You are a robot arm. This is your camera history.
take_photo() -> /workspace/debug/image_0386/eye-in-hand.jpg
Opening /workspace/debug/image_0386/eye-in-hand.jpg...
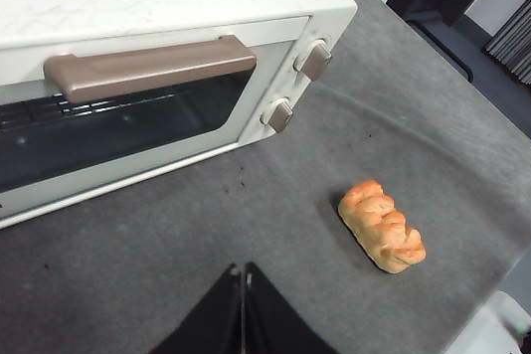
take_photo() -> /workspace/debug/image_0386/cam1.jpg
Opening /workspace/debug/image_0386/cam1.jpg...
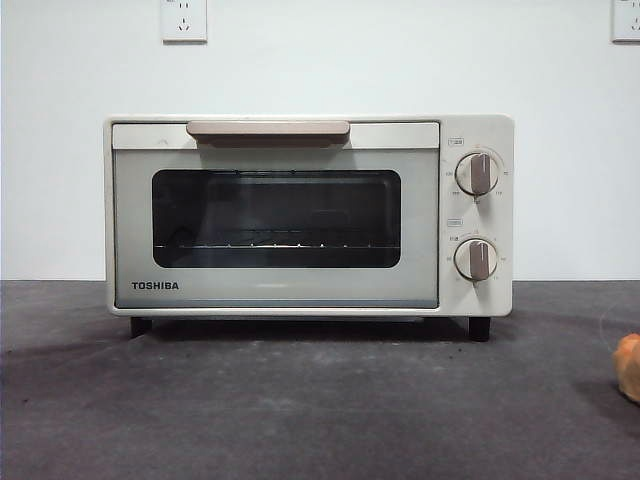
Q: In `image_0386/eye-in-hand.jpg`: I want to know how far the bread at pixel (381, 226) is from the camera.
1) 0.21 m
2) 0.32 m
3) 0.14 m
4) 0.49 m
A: 4) 0.49 m
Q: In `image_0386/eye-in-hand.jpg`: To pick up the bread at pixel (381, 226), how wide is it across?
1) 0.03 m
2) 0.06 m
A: 2) 0.06 m
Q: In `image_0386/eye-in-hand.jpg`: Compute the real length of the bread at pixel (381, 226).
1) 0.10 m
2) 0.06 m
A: 1) 0.10 m
